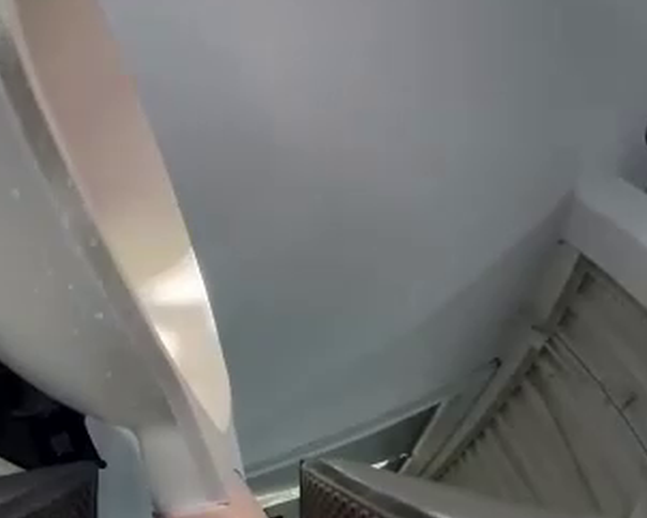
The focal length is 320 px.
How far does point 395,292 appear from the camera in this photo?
3.528 feet

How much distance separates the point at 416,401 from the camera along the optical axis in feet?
5.661

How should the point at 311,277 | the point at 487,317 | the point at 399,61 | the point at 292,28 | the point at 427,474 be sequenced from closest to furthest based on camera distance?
the point at 292,28, the point at 399,61, the point at 311,277, the point at 487,317, the point at 427,474

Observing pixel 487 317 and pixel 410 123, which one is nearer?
pixel 410 123

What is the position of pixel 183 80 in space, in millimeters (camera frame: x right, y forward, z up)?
(-218, 498, 319)

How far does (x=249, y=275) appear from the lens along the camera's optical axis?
775 millimetres

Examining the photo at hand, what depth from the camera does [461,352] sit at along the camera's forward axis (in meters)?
1.620

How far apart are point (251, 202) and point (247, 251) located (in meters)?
0.121

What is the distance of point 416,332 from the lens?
128.7 cm

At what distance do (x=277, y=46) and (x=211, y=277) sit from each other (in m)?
0.500

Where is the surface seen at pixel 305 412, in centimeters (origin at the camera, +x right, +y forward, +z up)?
(-4.9, 127.3, -63.2)

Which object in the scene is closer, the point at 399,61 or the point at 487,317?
the point at 399,61

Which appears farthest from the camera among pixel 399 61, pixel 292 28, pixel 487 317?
pixel 487 317

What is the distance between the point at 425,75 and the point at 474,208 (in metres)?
0.460

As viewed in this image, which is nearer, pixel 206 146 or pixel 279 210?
pixel 206 146

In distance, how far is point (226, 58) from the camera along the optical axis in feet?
1.699

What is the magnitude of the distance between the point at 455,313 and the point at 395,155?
0.804 meters

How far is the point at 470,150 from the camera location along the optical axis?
908mm

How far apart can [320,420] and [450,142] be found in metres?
1.180

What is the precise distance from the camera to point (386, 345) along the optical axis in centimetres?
124.0

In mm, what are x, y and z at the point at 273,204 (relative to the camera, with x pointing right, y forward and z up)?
(-105, 707, 120)

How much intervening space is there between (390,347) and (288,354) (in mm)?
453

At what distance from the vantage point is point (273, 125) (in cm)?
62.0
